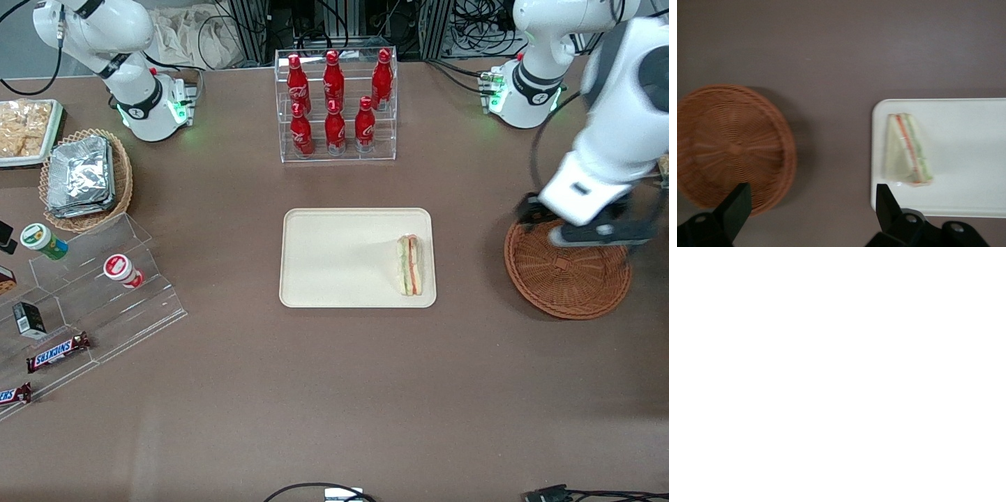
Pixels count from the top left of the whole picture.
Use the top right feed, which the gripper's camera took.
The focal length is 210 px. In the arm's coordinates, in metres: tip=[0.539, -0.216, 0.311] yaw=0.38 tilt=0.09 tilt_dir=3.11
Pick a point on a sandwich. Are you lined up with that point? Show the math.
Sandwich: pixel (908, 150)
Spot straight below the gripper: (836, 122)
Error right in the picture ≈ 0.137 m
Error up in the picture ≈ -0.044 m
Picture right, in the arm's axes = (cos(yaw), sin(yaw)) = (cos(0.38), sin(0.38)) = (0.929, 0.371)
Picture up, in the arm's axes = (-sin(yaw), cos(yaw)) = (-0.371, 0.929)
Move = error right × picture right + error up × picture up = 0.137 × (0.929, 0.371) + (-0.044) × (-0.371, 0.929) = (0.144, 0.010) m
Goal = tip + move = (0.539, -0.216) + (0.144, 0.010) = (0.683, -0.206) m
Distance to move = √(0.144² + 0.010²) = 0.144 m
Lined up (within 0.02 m)? 0.144 ≥ 0.02, so no
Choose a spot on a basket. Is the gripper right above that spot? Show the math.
Basket: pixel (725, 148)
Spot straight below the gripper: (836, 122)
Error right in the picture ≈ -0.255 m
Error up in the picture ≈ -0.055 m
Picture right, in the arm's axes = (cos(yaw), sin(yaw)) = (cos(0.38), sin(0.38)) = (0.929, 0.371)
Picture up, in the arm's axes = (-sin(yaw), cos(yaw)) = (-0.371, 0.929)
Move = error right × picture right + error up × picture up = -0.255 × (0.929, 0.371) + (-0.055) × (-0.371, 0.929) = (-0.216, -0.146) m
Goal = tip + move = (0.539, -0.216) + (-0.216, -0.146) = (0.323, -0.362) m
Distance to move = √((-0.216)² + (-0.146)²) = 0.261 m
Lined up (within 0.02 m)? 0.261 ≥ 0.02, so no
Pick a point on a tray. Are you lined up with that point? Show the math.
Tray: pixel (973, 148)
Spot straight below the gripper: (836, 122)
Error right in the picture ≈ 0.292 m
Error up in the picture ≈ -0.055 m
Picture right, in the arm's axes = (cos(yaw), sin(yaw)) = (cos(0.38), sin(0.38)) = (0.929, 0.371)
Picture up, in the arm's axes = (-sin(yaw), cos(yaw)) = (-0.371, 0.929)
Move = error right × picture right + error up × picture up = 0.292 × (0.929, 0.371) + (-0.055) × (-0.371, 0.929) = (0.292, 0.057) m
Goal = tip + move = (0.539, -0.216) + (0.292, 0.057) = (0.831, -0.159) m
Distance to move = √(0.292² + 0.057²) = 0.298 m
Lined up (within 0.02 m)? 0.298 ≥ 0.02, so no
